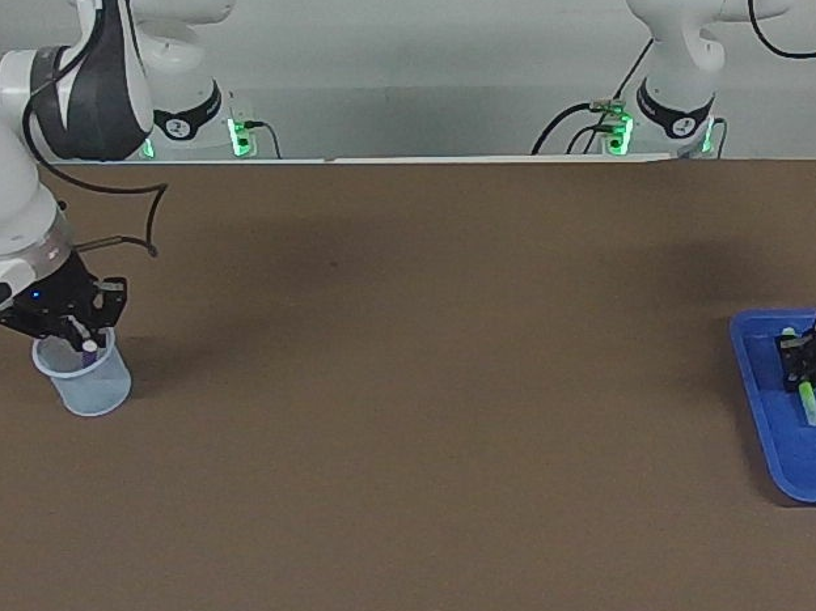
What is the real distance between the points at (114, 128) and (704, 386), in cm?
74.1
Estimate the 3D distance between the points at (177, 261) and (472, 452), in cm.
50.0
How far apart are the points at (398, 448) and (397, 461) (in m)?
0.018
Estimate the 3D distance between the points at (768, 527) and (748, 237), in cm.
44.2
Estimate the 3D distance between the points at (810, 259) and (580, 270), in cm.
32.7
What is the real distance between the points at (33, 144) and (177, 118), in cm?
59.7
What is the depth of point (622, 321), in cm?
108.0
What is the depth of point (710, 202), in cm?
120.1
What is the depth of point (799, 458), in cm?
95.6
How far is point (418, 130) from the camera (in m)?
2.018
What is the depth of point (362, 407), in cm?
99.3
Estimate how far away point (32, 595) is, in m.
0.857
